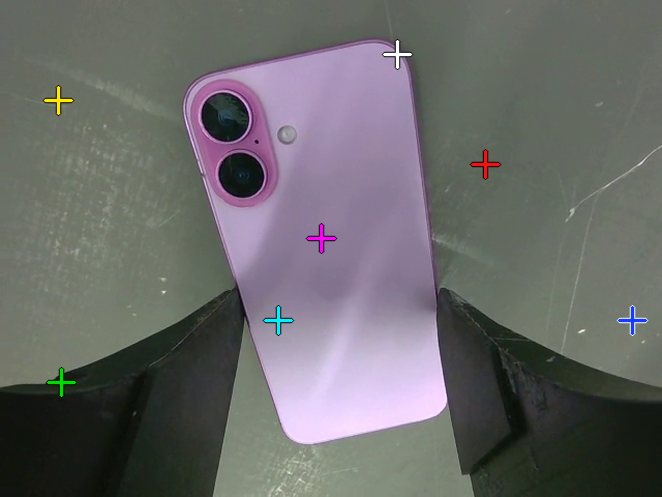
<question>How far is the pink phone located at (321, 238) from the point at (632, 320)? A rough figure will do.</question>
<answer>It comes to 5 in.</answer>
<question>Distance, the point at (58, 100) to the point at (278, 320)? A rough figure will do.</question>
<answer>That's roughly 4 in.</answer>
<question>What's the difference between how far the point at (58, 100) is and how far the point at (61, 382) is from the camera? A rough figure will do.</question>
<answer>The point at (58, 100) is 2 in farther back.</answer>
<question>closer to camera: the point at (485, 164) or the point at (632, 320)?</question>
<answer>The point at (485, 164) is closest.</answer>
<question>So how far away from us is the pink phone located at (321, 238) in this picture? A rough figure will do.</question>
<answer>The depth is 5 in.</answer>
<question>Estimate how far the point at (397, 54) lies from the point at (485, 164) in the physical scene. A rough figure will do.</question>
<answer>That's roughly 2 in.</answer>
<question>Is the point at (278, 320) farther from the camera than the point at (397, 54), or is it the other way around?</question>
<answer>Looks like the point at (278, 320).</answer>
